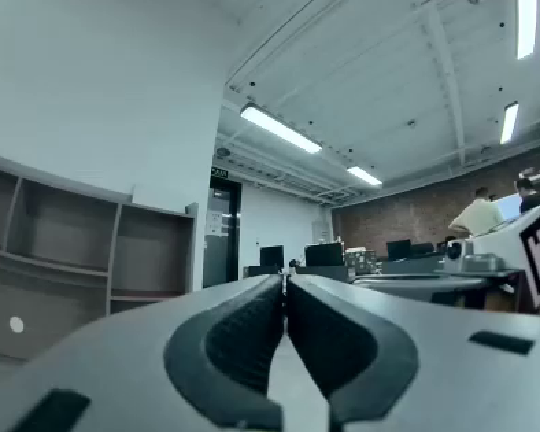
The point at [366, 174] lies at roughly 3328 millimetres from the camera.
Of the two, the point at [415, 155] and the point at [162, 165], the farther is the point at [415, 155].
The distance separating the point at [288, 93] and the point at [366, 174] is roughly 2119 millimetres.
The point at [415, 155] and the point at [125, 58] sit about 4229 millimetres from each other.
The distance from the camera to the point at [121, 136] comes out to 667 millimetres.
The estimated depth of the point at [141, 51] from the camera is 714 millimetres.
